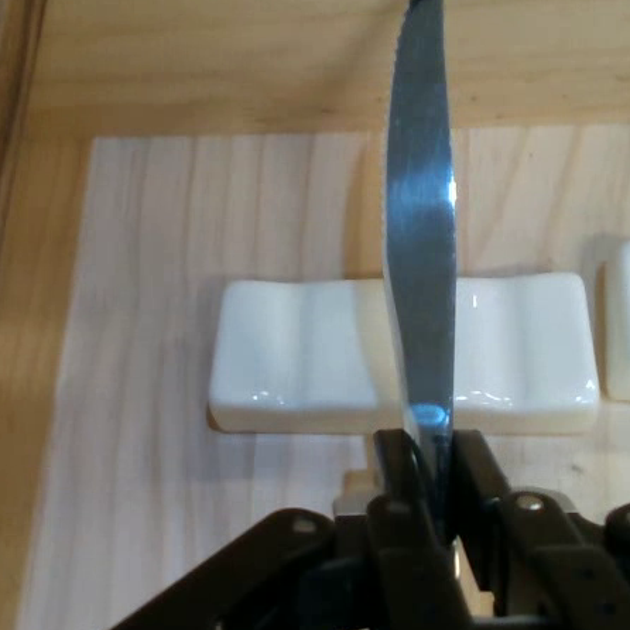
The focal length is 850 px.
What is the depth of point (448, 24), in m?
0.239
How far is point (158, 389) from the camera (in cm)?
26.5
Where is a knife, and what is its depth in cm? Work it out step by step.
Position in the image: (421, 221)
Edge pixels: (386, 263), (455, 263)
Span in pixels = 455 - 386 = 69 px
True span ≈ 1.4 cm
Depth = focal length × true span / span in pixels = 850 × 1.4 / 69 = 17.2 cm
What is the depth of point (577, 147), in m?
0.274
